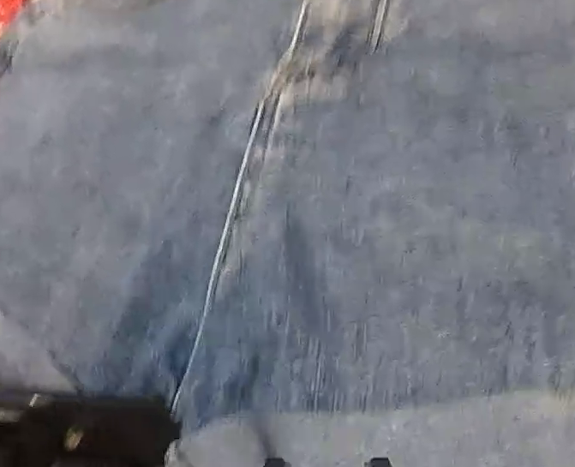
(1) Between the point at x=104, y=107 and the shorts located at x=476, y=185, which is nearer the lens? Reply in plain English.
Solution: Between the shorts located at x=476, y=185 and the point at x=104, y=107, the one more in the foreground is the shorts located at x=476, y=185.
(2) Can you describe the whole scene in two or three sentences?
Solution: Faded blue denim fills almost the whole view, with a pale stitched seam running down it at a slant. A lighter band of fabric runs along the bottom, a black object sits in the lower left corner, and a bit of red shows at the top left. The image is somewhat blurry.
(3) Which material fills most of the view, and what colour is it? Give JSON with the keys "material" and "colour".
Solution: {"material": "denim", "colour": "faded blue"}
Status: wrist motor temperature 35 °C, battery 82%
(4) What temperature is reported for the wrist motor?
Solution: 35 °C
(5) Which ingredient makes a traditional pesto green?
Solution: Fresh basil
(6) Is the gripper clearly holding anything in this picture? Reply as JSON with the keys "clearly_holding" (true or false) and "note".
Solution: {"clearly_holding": false, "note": "Only small dark tips show at the bottom edge, with no clear grip on anything"}
